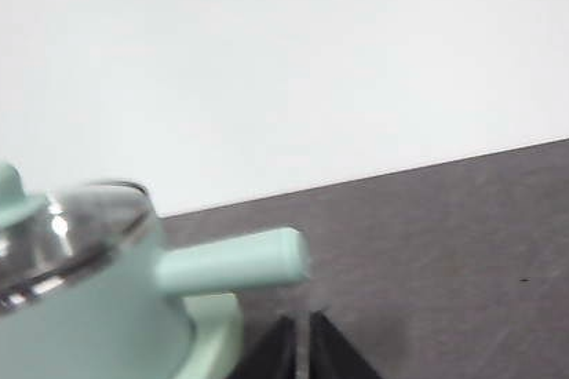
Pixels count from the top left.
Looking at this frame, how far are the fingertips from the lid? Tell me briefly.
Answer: Approximately 24.9 centimetres.
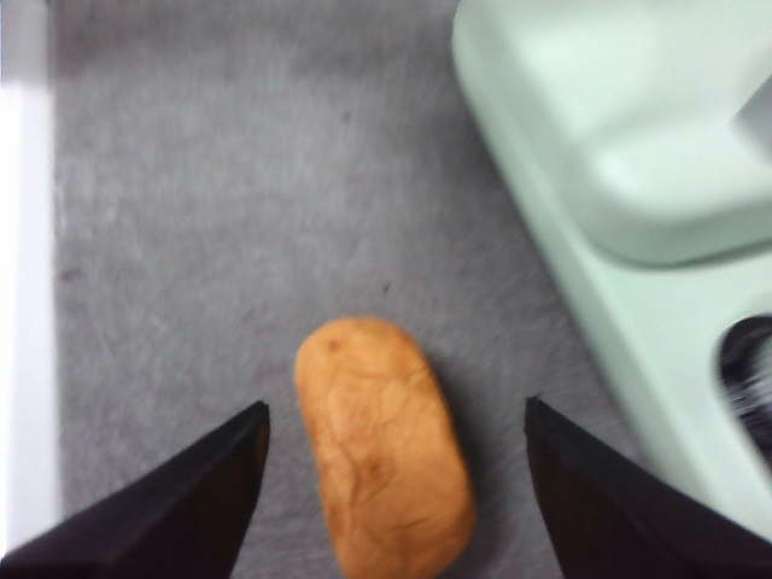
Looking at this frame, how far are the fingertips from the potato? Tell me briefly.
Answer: Approximately 5.2 centimetres.
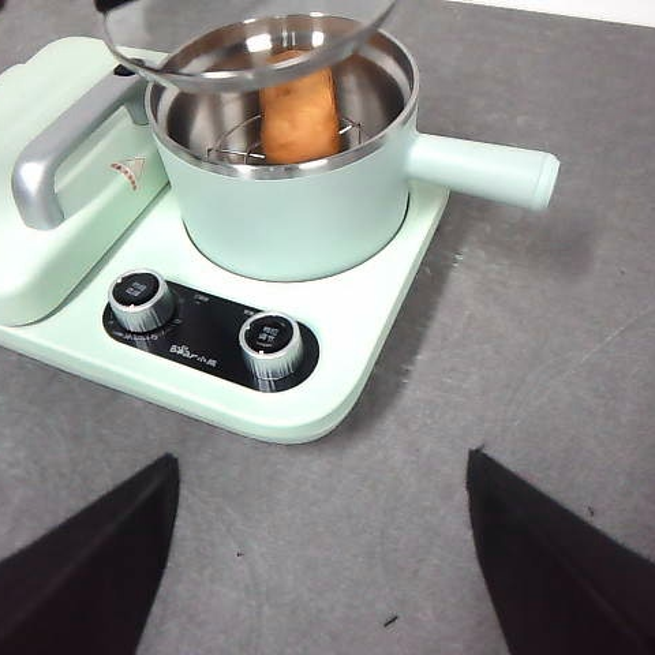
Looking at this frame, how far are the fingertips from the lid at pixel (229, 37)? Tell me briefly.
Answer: Approximately 35.2 centimetres.
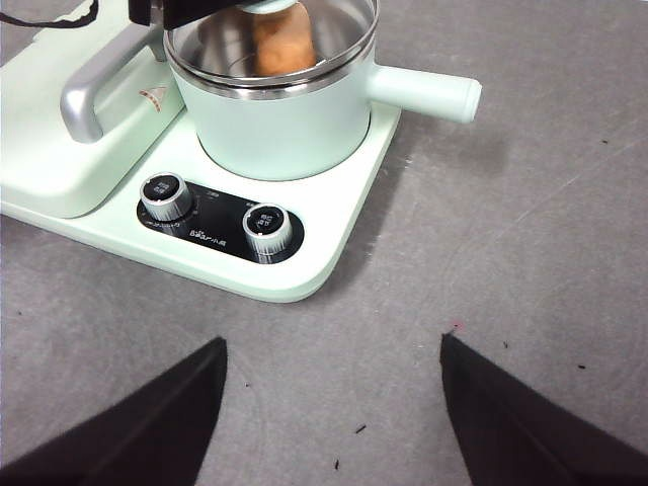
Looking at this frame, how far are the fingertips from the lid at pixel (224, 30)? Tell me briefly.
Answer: Approximately 33.3 centimetres.
